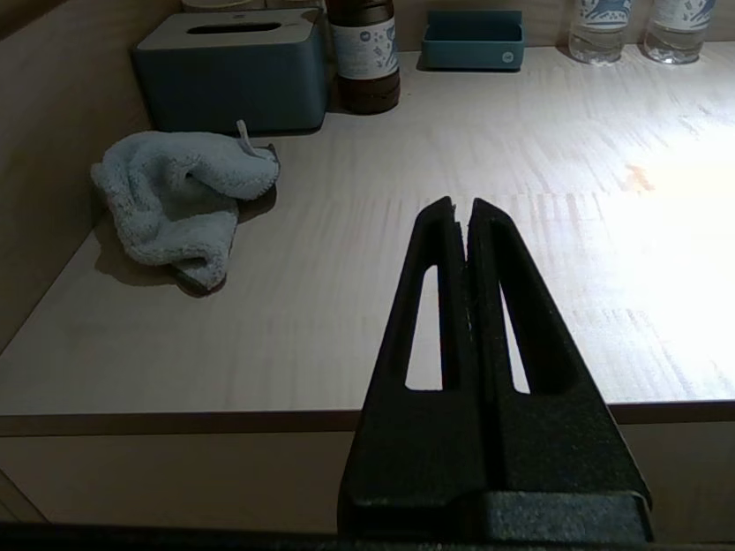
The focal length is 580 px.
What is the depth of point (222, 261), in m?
0.393
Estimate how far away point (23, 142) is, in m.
0.369
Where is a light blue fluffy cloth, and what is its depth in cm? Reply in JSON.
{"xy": [175, 178], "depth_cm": 40.7}
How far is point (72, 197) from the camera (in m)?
0.421
